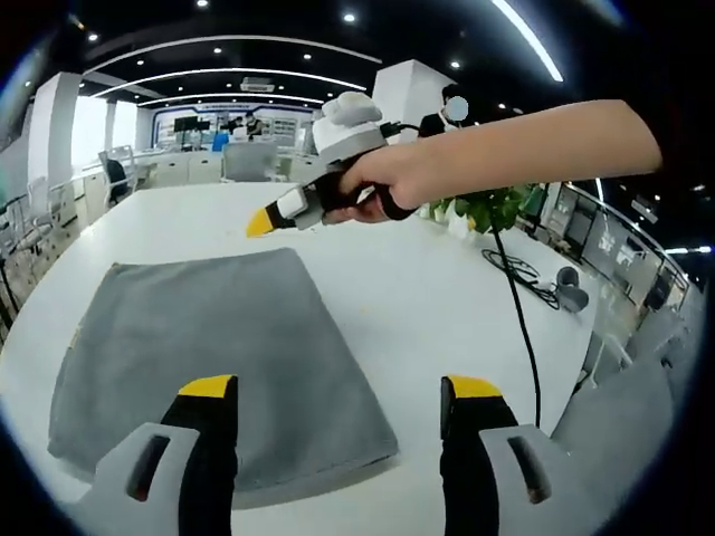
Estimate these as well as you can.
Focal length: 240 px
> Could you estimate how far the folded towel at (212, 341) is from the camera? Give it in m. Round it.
0.22
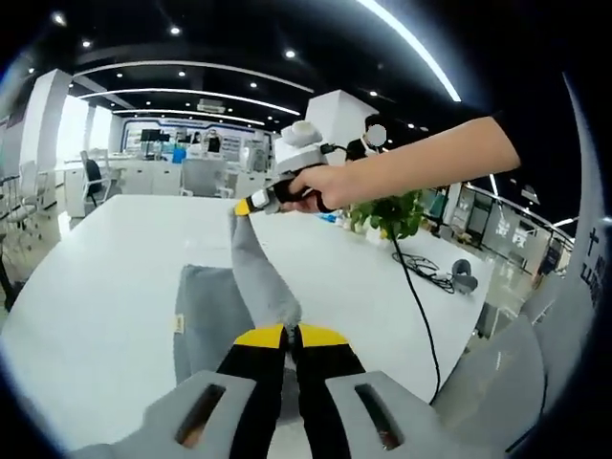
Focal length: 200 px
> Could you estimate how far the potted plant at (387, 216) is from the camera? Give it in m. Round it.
0.78
